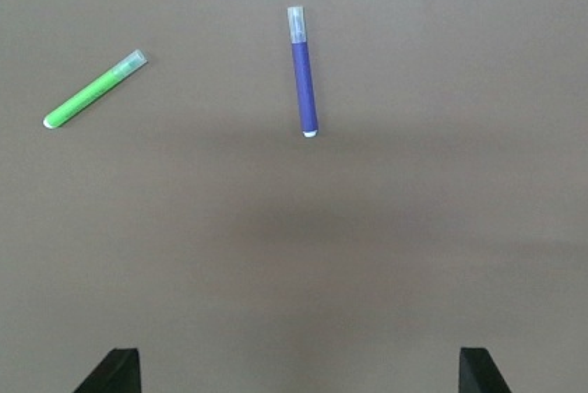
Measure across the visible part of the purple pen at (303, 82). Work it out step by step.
True size ≈ 12.9 cm
Endpoints: (294, 7), (310, 136)
Apparent size = √((310 − 294)² + (136 − 7)²) = 130 px
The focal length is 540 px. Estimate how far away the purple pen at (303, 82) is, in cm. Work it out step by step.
Depth = focal length × true size ÷ apparent size = 540 × 12.9 ÷ 130 = 53.6 cm
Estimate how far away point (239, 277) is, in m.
0.618
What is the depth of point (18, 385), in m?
0.674
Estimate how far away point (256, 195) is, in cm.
59.0
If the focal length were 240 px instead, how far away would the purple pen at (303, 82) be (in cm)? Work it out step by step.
Depth = focal length × true size ÷ apparent size = 240 × 12.9 ÷ 130 = 23.8 cm
